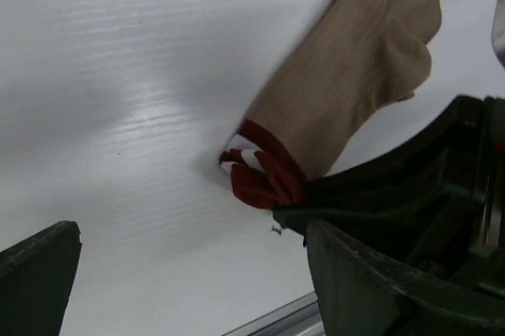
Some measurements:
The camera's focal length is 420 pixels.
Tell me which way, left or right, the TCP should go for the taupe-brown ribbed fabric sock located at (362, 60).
right
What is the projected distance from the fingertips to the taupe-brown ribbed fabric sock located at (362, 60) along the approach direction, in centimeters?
around 14.5 centimeters
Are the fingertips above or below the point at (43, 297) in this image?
above
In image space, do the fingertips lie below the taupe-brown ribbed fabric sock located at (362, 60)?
yes
